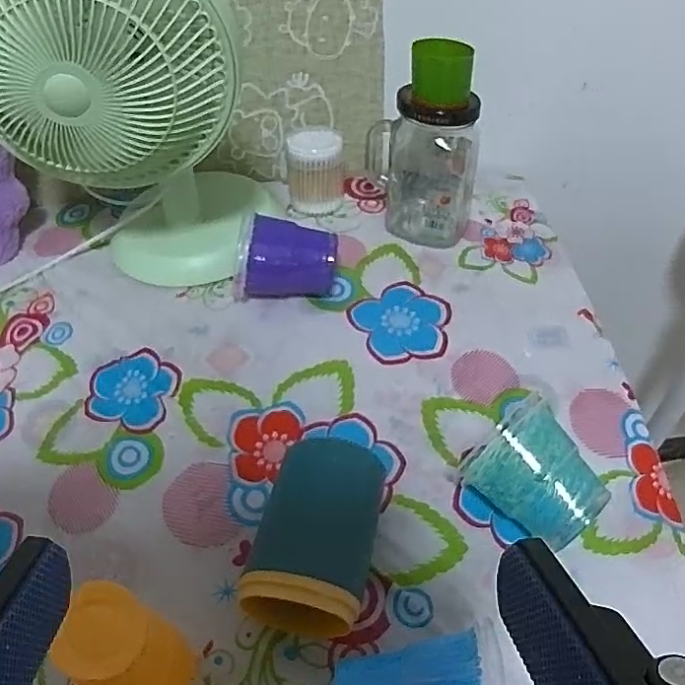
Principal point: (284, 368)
Give me the signed offset of the green fan from the camera along each of the axes x right, y forward, z up, in centimeters.
(-11.7, 34.7, 19.3)

